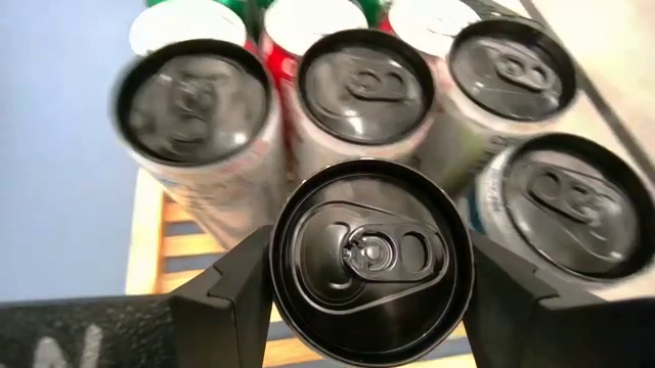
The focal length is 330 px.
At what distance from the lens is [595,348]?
0.049 meters

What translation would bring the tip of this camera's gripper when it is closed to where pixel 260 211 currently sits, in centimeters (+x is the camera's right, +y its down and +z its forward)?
(-4.3, -0.7, 4.3)

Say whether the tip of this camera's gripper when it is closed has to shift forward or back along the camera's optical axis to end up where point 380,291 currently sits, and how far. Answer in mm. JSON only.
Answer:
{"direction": "back", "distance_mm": 25}

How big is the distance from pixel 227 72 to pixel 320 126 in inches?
1.61

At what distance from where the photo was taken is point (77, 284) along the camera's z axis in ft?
0.738

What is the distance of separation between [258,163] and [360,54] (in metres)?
0.060

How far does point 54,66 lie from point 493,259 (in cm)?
39.0

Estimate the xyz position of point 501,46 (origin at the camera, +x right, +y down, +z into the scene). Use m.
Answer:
(0.072, -0.060, 0.140)

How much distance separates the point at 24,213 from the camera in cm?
24.2

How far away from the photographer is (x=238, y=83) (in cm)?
12.1

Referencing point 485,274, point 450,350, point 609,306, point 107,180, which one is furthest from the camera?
point 107,180

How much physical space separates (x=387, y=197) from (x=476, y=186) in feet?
0.158

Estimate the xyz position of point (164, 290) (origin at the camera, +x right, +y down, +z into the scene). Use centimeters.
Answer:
(-11.3, 7.0, 22.3)

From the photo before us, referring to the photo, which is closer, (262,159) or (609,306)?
(609,306)

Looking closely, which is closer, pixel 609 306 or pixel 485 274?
pixel 609 306

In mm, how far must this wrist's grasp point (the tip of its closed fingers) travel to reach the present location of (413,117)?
51

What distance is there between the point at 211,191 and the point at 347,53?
7.5cm

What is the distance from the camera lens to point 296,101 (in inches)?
4.77

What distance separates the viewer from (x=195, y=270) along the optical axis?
0.759 feet

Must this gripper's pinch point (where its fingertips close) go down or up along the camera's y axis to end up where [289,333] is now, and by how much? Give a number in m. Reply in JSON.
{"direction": "down", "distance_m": 0.081}

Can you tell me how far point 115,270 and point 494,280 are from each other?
0.249 metres

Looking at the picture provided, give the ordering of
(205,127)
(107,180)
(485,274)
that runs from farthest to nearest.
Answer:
1. (107,180)
2. (205,127)
3. (485,274)

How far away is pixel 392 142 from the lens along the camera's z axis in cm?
11.7

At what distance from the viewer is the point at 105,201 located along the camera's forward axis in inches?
9.93

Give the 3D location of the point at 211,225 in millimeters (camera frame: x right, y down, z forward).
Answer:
(-58, 19, 159)

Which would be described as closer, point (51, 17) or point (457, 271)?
point (457, 271)

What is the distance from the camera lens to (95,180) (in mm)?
259
